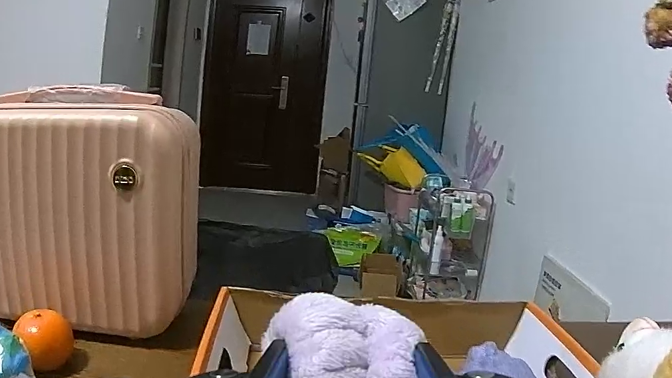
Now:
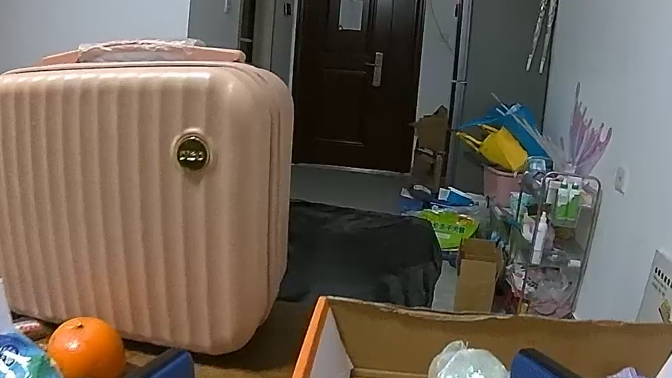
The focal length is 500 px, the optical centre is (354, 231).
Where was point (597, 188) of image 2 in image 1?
[490, 201]
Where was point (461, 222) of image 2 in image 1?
[363, 239]
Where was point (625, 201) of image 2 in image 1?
[515, 213]
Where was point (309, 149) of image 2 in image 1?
[217, 172]
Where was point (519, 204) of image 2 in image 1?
[418, 220]
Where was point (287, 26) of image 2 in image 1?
[196, 50]
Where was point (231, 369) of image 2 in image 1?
[155, 349]
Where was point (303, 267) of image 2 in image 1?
[211, 277]
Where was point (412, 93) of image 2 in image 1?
[316, 115]
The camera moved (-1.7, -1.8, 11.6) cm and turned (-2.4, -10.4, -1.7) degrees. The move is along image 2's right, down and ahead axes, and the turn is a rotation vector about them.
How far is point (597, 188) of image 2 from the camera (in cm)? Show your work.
Same point in image 1: (490, 201)
Lens distortion: too large to triangulate
Estimated depth ~ 180.6 cm
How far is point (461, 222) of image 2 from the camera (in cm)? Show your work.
Same point in image 1: (363, 239)
Lens distortion: small
Corrected for the turn = (363, 239) rotated by (2.4, 10.4, 1.7) degrees = (455, 220)
Parallax in x = 455 - 461 = -6 px, too small to triangulate
Estimated depth ~ 257.1 cm
